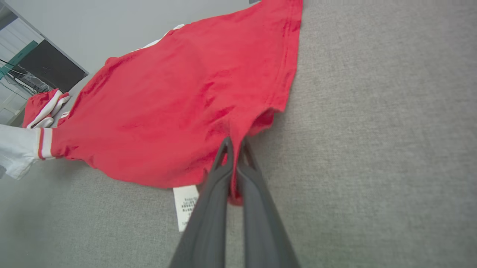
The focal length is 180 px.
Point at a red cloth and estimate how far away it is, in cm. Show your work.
Pixel: (192, 91)
Edges: (70, 159), (297, 56)
Size in the image = sqrt((297 - 70)**2 + (159 - 56)**2) = 249 px
Actual size ~ 29.5 cm
Depth = focal length * actual size / size in the image = 180 * 29.5 / 249 = 21.3 cm
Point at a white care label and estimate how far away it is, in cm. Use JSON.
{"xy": [186, 194], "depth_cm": 15.4}
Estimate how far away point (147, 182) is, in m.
0.173
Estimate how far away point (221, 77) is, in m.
0.199
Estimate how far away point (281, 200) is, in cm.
12.7
